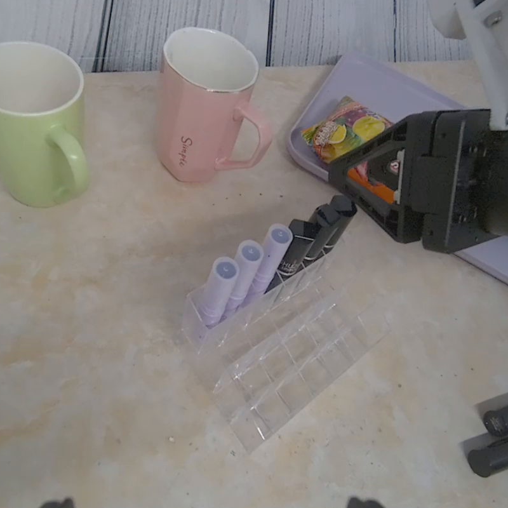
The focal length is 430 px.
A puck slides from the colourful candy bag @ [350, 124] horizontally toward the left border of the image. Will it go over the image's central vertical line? Yes.
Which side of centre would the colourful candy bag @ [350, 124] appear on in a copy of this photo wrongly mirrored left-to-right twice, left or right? Right.
